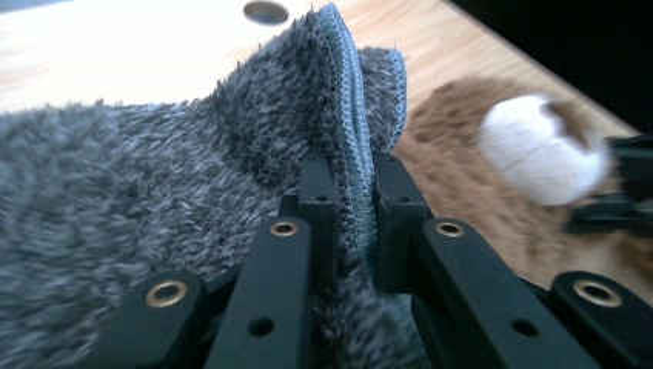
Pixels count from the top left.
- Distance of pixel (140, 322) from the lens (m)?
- About 0.054 m from the camera.
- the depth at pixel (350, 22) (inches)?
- 15.3 in from the camera.
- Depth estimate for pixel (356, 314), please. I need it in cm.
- Maybe 8.9 cm.
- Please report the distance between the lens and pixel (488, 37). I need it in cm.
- The depth is 43.0 cm.
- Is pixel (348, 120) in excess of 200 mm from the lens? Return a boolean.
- False
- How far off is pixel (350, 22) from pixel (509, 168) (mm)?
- I'd say 290 mm.
